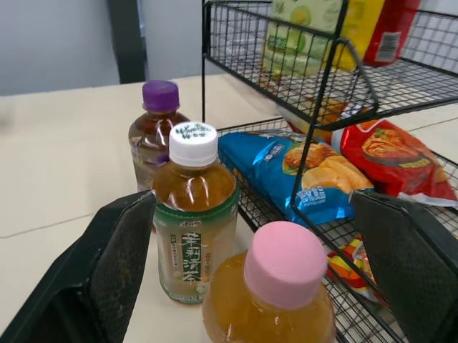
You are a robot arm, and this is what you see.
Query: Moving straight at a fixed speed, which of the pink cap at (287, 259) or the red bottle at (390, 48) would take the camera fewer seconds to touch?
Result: the pink cap
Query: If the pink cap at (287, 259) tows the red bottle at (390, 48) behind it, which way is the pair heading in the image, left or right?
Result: left
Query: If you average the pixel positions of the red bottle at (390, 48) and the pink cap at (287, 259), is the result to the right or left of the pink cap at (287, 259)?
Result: right
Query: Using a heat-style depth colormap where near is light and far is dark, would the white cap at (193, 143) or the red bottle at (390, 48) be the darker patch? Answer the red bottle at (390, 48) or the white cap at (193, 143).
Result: the red bottle
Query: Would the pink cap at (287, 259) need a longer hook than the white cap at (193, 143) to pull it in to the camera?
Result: no
